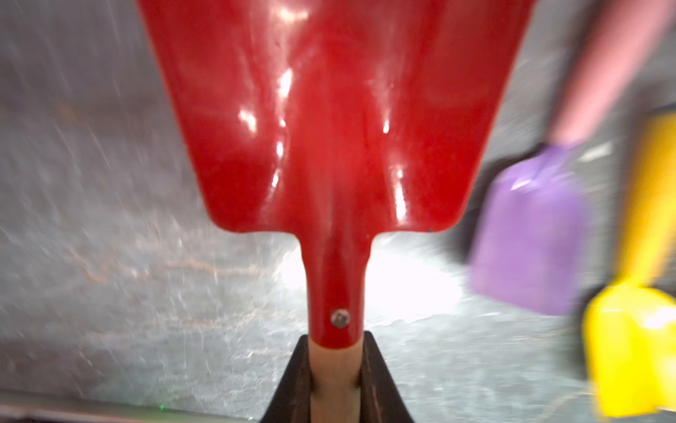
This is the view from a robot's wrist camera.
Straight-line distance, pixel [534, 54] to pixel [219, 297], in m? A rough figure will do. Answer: 0.26 meters
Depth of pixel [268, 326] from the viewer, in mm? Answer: 178 millimeters
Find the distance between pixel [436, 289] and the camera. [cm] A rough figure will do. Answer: 17 centimeters
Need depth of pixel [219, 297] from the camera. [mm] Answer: 173 millimeters
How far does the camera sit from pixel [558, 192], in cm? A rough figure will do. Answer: 15 centimeters
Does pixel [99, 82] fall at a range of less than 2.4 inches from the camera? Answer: no
